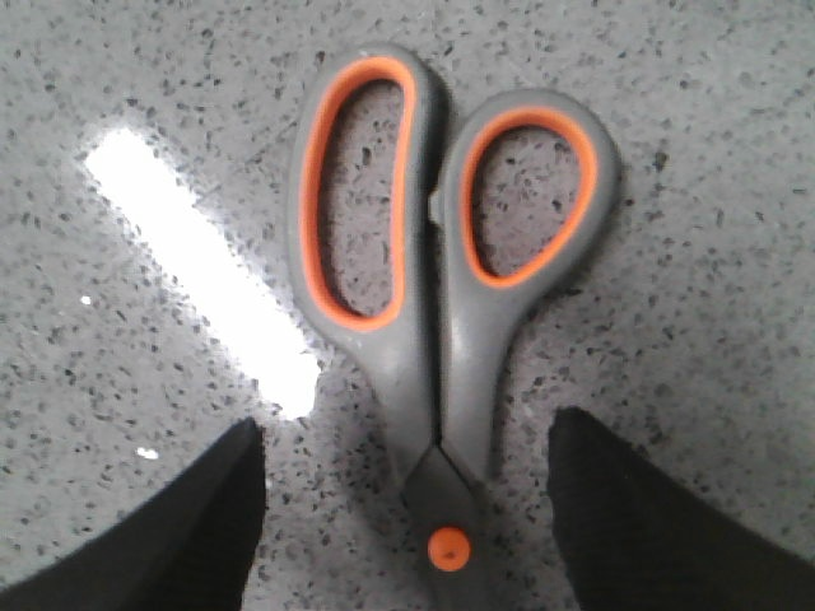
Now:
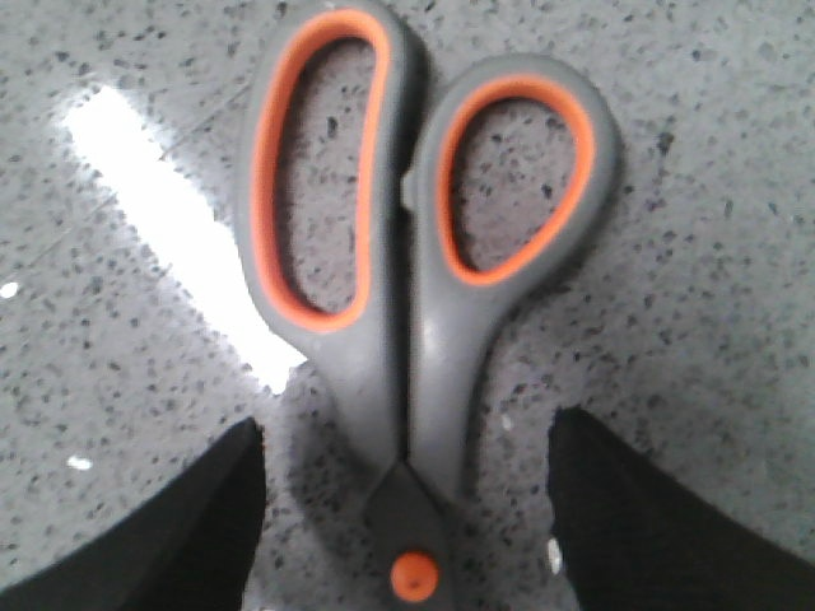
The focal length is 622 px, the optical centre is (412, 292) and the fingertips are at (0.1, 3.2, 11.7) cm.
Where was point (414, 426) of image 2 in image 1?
[446, 414]
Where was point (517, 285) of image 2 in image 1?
[533, 288]
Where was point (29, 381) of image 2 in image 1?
[104, 381]
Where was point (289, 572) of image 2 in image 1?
[335, 549]
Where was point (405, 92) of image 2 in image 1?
[429, 124]
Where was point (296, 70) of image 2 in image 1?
[335, 108]
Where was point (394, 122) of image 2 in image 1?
[421, 150]
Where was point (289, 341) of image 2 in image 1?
[333, 341]
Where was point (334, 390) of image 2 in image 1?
[373, 383]
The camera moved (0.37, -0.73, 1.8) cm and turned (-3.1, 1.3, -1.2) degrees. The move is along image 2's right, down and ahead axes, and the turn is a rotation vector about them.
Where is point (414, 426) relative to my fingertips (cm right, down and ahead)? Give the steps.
Match in image 1: (446, 414)
Lens distortion: small
Corrected for the turn = (446, 414) rotated by (3.1, -1.3, 1.2) degrees = (429, 380)
Disparity in y = 380 − 426 = -46 px
Pixels from centre = 380 − 292 = 88 px
Depth = (focal length × move down − pixels from centre × move ahead) ÷ disparity = (622 × (-0.73) − 88 × 1.8) ÷ (-46) = (-454.06 − 158.4) ÷ (-46) = -612.46 ÷ (-46) = 13.3 cm
Right of the camera = (x − centre x) × depth ÷ focal length = (414 − 412) × 13.3 ÷ 622 = 0.0 cm
Down from the camera = (y − centre y) × depth ÷ focal length = (426 − 292) × 13.3 ÷ 622 = 2.9 cm
Offset = (right, down, depth) − fingertips = (0.0, 2.9, 13.3) − (0.1, 3.2, 11.7) = (-0.1, -0.3, 1.6) cm
Between the fingers? no
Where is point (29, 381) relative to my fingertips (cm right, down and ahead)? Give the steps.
Match in image 1: (104, 381)
Lens distortion: small
Corrected for the turn = (104, 381) rotated by (3.1, -1.3, 1.2) degrees = (87, 341)
Disparity in x = 87 − 29 = 58 px
Pixels from centre = 87 − 412 = -325 px
Depth = (focal length × move right − pixels from centre × move ahead) ÷ disparity = (622 × 0.37 − (-325) × 1.8) ÷ 58 = (230.14 − (-585)) ÷ 58 = 815.14 ÷ 58 = 14.1 cm
Right of the camera = (x − centre x) × depth ÷ focal length = (29 − 412) × 14.1 ÷ 622 = -8.7 cm
Down from the camera = (y − centre y) × depth ÷ focal length = (381 − 292) × 14.1 ÷ 622 = 2.0 cm
Offset = (right, down, depth) − fingertips = (-8.7, 2.0, 14.1) − (0.1, 3.2, 11.7) = (-8.8, -1.2, 2.4) cm
Between the fingers? no
